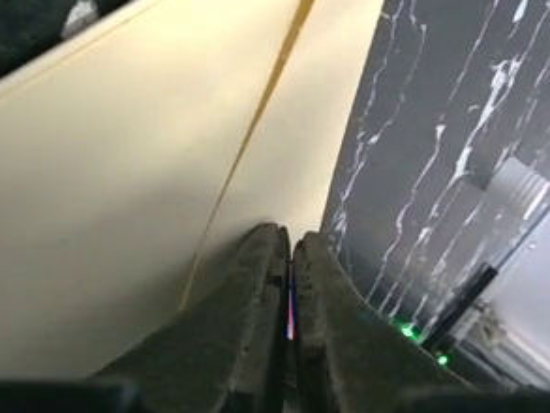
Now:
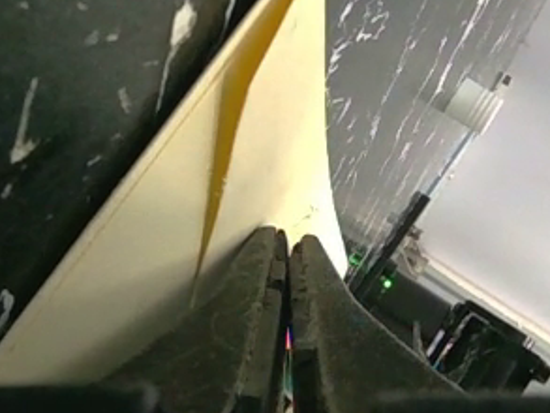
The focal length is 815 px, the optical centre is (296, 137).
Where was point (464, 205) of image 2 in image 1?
[545, 278]
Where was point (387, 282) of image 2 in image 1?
[441, 358]
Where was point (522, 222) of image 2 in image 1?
out of view
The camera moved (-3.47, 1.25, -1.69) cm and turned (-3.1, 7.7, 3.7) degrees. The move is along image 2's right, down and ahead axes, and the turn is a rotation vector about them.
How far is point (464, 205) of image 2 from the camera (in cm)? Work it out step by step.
Match in image 1: (545, 278)
Lens distortion: small
Corrected for the turn = (545, 278) rotated by (3.1, -7.7, -3.7) degrees = (435, 217)
Shift in x = 435 - 464 = -29 px
Pixels from centre = 435 - 296 = 139 px
Depth = (focal length * move right - pixels from centre * move ahead) / shift = (815 * (-3.47) - 139 * (-1.69)) / (-29) = (-2828.05 - (-234.91)) / (-29) = -2593.14 / (-29) = 89.4 cm
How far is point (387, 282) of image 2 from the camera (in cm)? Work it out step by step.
Match in image 1: (441, 358)
Lens distortion: small
Corrected for the turn = (441, 358) rotated by (3.1, -7.7, -3.7) degrees = (341, 302)
Shift in x = 341 - 387 = -46 px
Pixels from centre = 341 - 296 = 45 px
Depth = (focal length * move right - pixels from centre * move ahead) / shift = (815 * (-3.47) - 45 * (-1.69)) / (-46) = (-2828.05 - (-76.05)) / (-46) = -2752 / (-46) = 59.8 cm
